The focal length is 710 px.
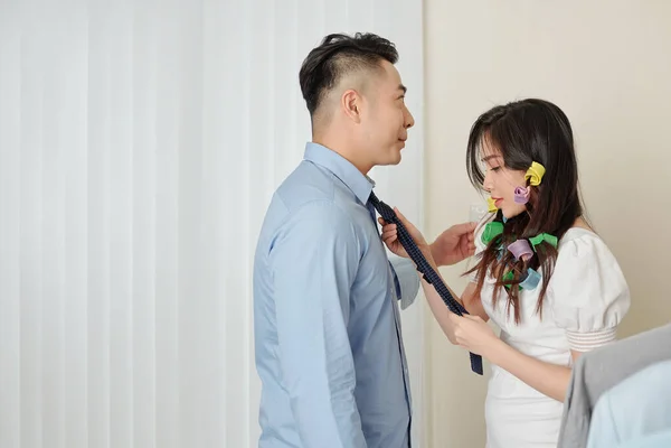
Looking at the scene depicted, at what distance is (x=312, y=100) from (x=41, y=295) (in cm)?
130

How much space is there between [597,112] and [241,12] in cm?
129

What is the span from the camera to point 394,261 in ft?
6.86

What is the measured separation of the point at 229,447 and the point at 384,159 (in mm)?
1355

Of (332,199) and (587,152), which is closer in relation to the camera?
(332,199)

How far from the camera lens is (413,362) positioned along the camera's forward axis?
8.66 ft

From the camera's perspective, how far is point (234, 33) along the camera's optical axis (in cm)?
250

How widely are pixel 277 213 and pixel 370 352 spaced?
357 millimetres

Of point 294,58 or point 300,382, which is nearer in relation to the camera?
point 300,382

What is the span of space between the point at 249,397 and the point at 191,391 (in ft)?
0.67

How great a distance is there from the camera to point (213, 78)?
250cm

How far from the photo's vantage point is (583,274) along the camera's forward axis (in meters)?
1.51

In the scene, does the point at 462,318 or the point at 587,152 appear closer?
the point at 462,318

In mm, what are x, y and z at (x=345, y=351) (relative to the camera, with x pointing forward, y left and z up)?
(1381, -18, -246)

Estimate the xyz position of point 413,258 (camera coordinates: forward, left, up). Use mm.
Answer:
(1829, -200, -88)

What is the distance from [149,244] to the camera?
8.06 feet

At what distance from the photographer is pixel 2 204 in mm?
2377

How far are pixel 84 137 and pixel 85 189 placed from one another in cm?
18

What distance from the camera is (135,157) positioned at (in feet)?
8.04

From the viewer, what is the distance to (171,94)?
8.09 feet

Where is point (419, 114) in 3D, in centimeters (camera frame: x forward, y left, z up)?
(264, -31, 41)

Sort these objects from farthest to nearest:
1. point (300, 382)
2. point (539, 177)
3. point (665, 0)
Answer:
point (665, 0), point (539, 177), point (300, 382)

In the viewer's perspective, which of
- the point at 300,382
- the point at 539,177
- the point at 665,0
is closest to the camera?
the point at 300,382
